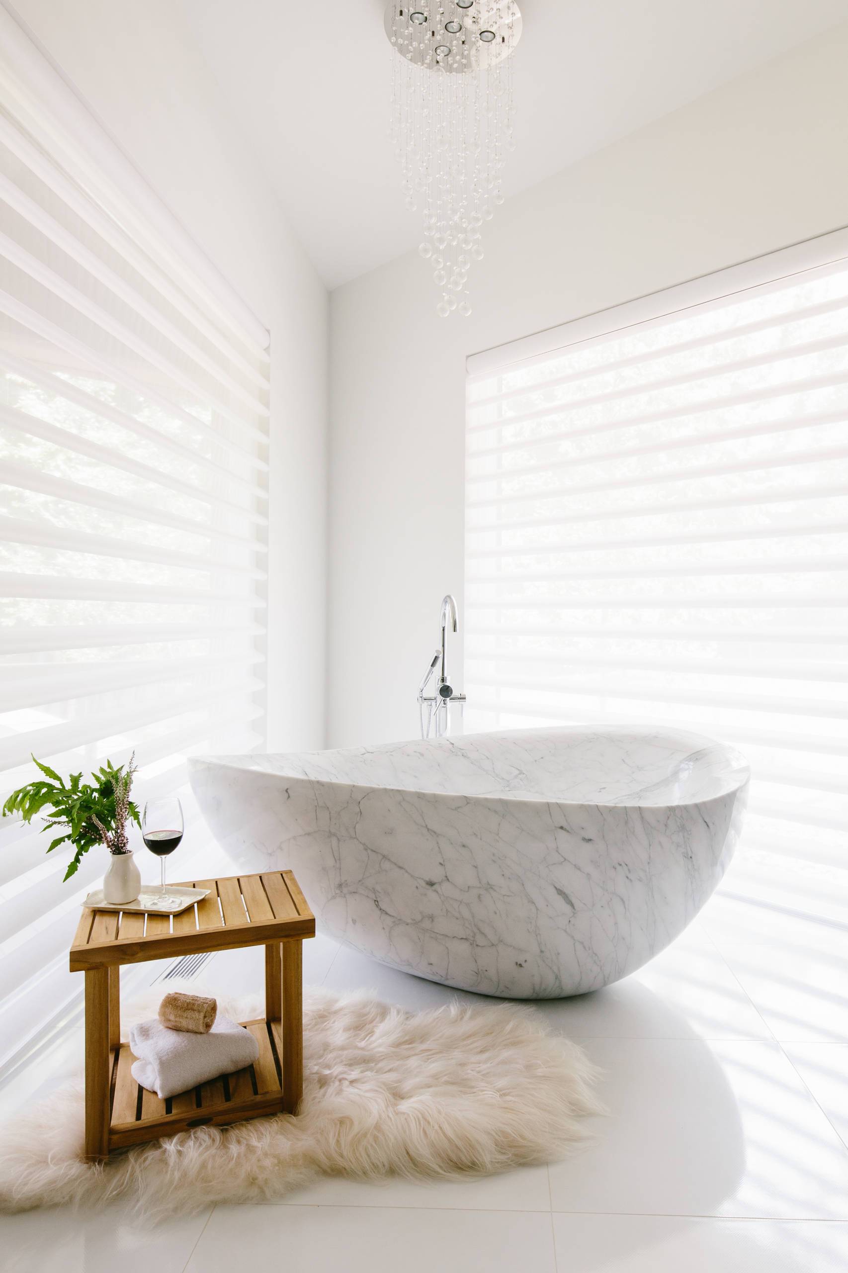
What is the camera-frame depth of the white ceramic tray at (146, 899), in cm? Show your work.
Edges: (84, 900), (202, 899)
Actual size parallel to the image plane ≈ 24.0 cm
Size in the image = √((202 − 84)² + (900 − 899)²) = 118 px
Focal length ≈ 770 px
Distance = focal length × actual size / size in the image = 770 × 24.0 / 118 = 156.6 cm
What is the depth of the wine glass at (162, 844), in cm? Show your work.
Edges: (164, 797), (164, 893)
Actual size parallel to the image plane ≈ 20.2 cm
Size in the image = 893 − 797 = 96 px
Distance = focal length × actual size / size in the image = 770 × 20.2 / 96 = 162.0 cm
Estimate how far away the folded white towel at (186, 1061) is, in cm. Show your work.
Edges: (133, 1077), (254, 1036)
Actual size parallel to the image plane ≈ 25.8 cm
Size in the image = √((254 − 133)² + (1077 − 1036)²) = 128 px
Distance = focal length × actual size / size in the image = 770 × 25.8 / 128 = 155.2 cm
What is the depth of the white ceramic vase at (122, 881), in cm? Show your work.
Edges: (122, 853), (122, 905)
Actual size parallel to the image plane ≈ 10.5 cm
Size in the image = 905 − 853 = 52 px
Distance = focal length × actual size / size in the image = 770 × 10.5 / 52 = 155.5 cm
